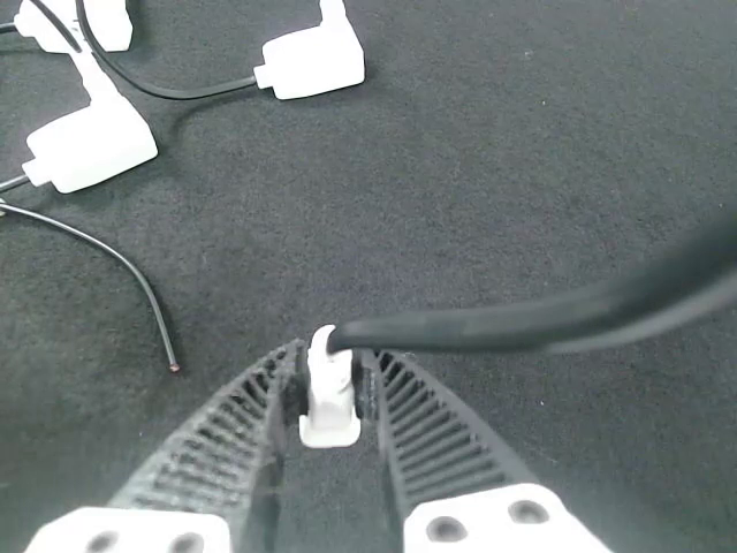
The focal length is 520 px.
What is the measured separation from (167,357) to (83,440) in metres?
0.04

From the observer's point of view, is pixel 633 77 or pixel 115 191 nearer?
pixel 115 191

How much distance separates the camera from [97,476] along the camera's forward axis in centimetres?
18.9

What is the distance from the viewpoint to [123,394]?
202mm

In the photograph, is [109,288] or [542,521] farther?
[109,288]

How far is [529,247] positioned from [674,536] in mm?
118

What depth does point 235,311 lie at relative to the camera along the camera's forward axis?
218 millimetres

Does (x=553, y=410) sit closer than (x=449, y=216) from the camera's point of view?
Yes

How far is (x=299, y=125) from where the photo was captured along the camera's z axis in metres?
0.26

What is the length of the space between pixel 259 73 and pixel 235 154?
0.155ft

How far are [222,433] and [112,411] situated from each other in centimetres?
12.5

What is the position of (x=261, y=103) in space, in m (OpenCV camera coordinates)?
(-0.051, -0.086, 0.270)

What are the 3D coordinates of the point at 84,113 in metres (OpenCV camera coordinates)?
(-0.125, -0.070, 0.237)

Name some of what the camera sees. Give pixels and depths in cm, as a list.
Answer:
- white plug [328, 413]: 12.6 cm

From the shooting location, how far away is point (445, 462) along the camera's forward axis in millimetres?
91

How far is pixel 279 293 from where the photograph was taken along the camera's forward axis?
22.1cm

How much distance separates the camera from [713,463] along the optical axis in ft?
0.62

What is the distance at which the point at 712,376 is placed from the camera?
20.3cm
